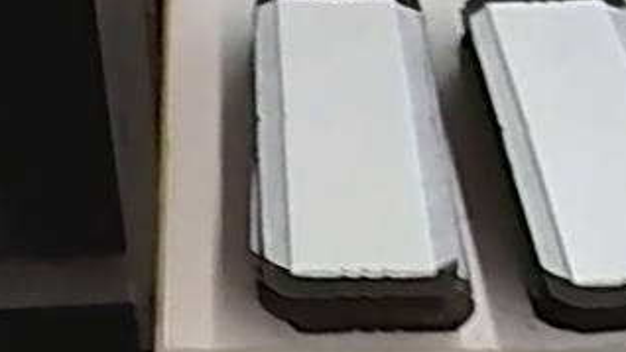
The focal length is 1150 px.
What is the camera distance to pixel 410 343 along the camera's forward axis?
1.423 ft

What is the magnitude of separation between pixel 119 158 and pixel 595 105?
54.6 cm

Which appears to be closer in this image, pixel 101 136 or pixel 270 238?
pixel 270 238

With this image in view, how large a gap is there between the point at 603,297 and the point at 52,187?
0.673 m

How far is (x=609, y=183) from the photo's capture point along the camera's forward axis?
0.452 metres

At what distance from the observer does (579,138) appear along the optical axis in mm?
468

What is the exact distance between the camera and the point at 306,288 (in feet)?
1.359

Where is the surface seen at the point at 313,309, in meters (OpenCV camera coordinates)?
(0.000, 0.048, 0.415)

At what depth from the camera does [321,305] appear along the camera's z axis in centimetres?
41.4

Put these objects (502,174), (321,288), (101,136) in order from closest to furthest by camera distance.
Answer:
(321,288) < (502,174) < (101,136)

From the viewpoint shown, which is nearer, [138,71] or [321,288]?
[321,288]

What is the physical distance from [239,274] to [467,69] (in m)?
0.146

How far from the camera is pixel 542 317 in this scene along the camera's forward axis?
1.449ft

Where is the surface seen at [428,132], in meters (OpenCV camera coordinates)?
(0.046, -0.017, 0.467)

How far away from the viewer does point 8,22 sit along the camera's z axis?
0.903 metres

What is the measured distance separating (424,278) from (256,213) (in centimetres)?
6.6

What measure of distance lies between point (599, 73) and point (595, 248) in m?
0.098

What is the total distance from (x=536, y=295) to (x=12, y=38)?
594mm

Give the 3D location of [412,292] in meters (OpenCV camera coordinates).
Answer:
(0.035, 0.041, 0.416)

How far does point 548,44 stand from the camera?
0.506 meters

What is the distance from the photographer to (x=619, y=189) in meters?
0.449

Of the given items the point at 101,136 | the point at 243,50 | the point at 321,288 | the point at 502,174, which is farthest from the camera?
the point at 101,136

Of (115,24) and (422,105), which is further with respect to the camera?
(115,24)
